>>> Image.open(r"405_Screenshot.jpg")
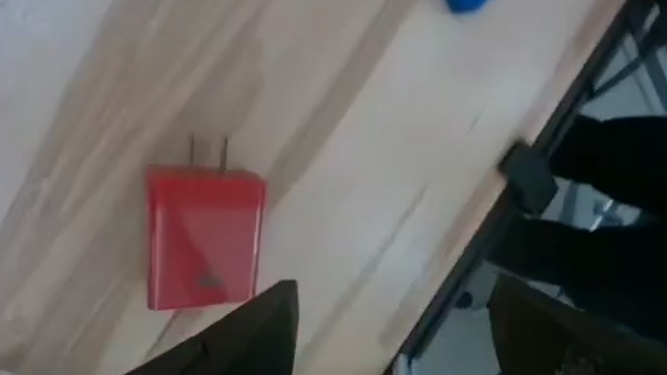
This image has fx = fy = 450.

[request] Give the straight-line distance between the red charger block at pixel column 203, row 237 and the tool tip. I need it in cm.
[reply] 10.6 centimeters
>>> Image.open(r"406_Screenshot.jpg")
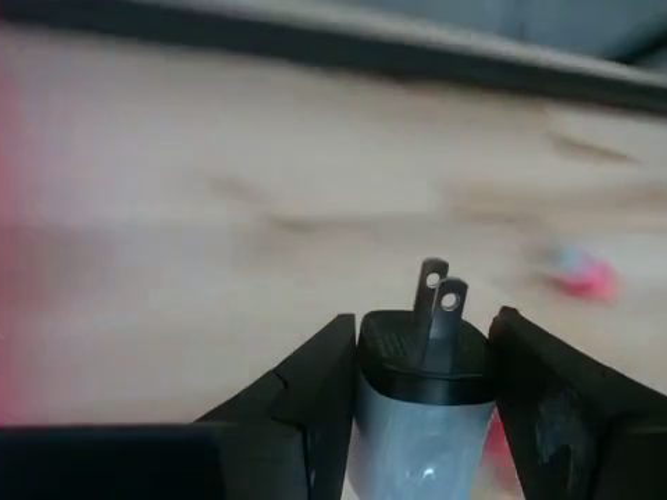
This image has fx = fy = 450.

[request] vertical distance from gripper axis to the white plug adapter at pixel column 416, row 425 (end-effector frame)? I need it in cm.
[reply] down by 0.5 centimeters
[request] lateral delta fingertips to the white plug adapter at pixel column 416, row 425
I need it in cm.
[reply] left by 0.4 centimeters
